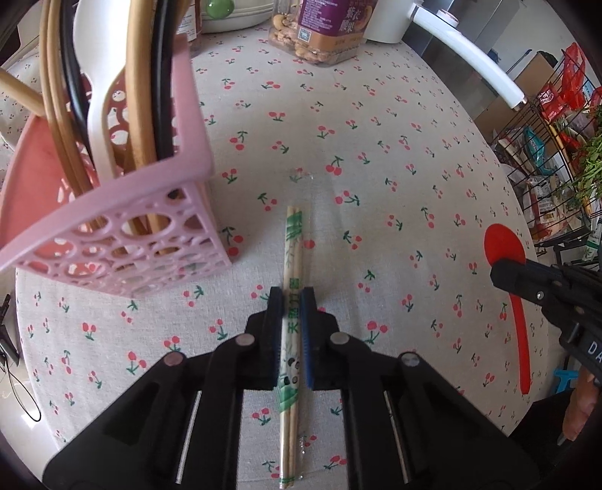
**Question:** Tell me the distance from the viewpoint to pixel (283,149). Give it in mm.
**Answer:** 162 millimeters

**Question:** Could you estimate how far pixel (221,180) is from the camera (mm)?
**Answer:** 146 millimeters

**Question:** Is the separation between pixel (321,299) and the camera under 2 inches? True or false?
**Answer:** false

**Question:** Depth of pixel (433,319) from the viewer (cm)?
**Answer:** 13.6 centimeters

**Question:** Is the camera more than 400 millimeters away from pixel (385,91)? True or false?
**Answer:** false

